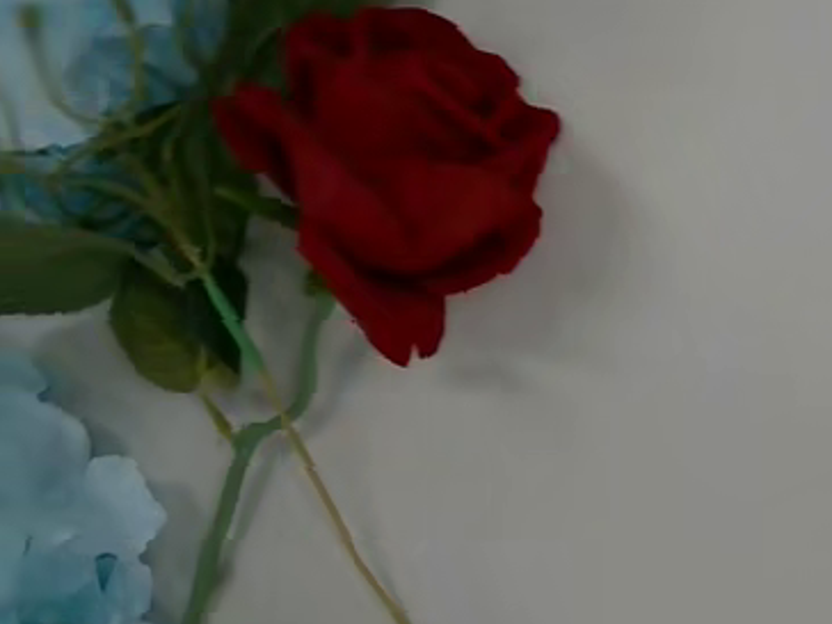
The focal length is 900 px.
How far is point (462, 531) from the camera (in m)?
0.295
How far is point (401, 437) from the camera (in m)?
0.297
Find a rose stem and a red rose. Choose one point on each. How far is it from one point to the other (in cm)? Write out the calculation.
Rose stem: pixel (216, 293), depth ~ 26.8 cm
Red rose: pixel (401, 161), depth ~ 21.7 cm
Offset in the image plane ~ 6.8 cm
Depth offset = 26.8 - 21.7 = 5.1 cm
Distance = sqrt(offset in the image plane**2 + depth offset**2) = sqrt(6.8**2 + 5.1**2) = 8.5 cm
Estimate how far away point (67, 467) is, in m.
0.307
